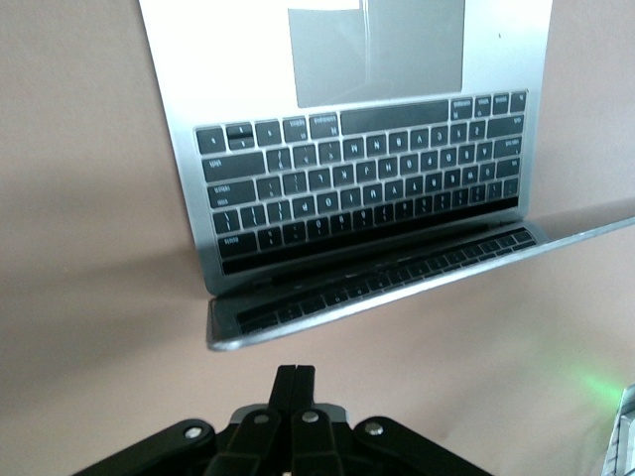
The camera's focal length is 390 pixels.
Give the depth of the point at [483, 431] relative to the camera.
478 mm.
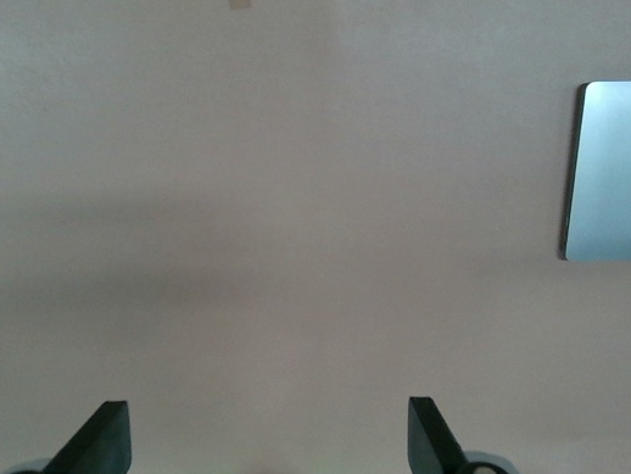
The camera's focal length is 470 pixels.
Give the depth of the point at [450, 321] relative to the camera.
609 mm.
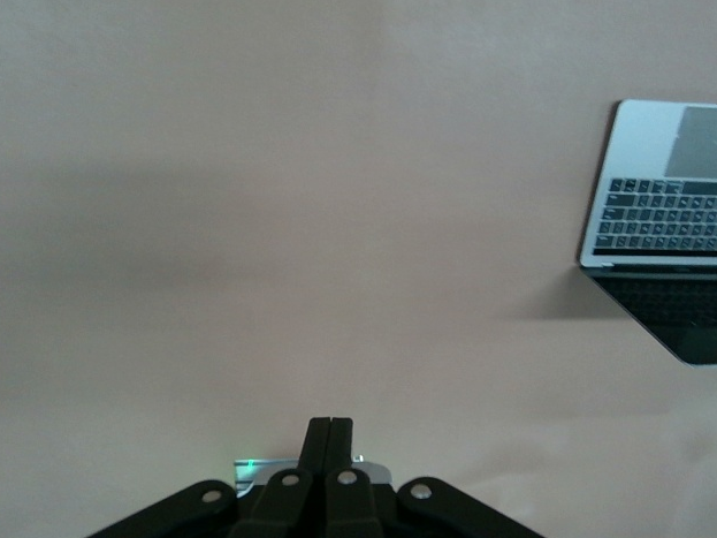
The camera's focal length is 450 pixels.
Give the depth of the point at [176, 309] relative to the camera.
576 mm.
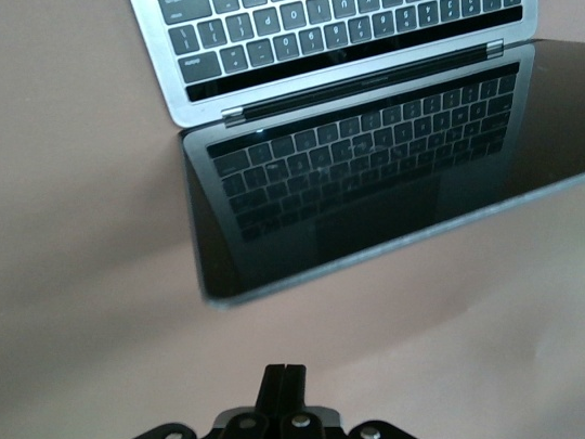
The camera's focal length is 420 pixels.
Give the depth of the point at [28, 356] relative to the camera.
334 mm.
